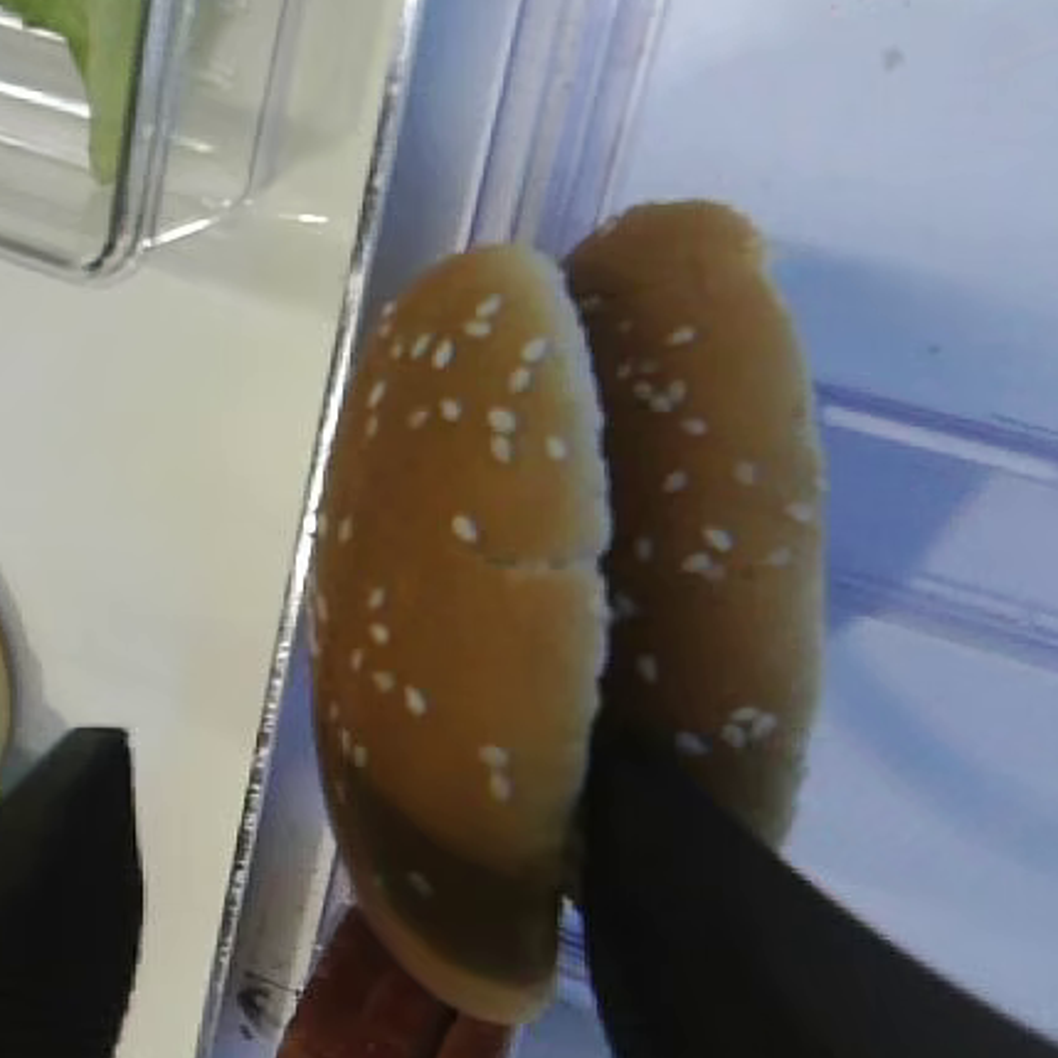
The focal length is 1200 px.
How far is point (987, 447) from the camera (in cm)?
18.5
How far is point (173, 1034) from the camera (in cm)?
27.1
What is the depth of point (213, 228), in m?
0.214
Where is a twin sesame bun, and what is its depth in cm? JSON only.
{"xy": [568, 548], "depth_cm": 10.8}
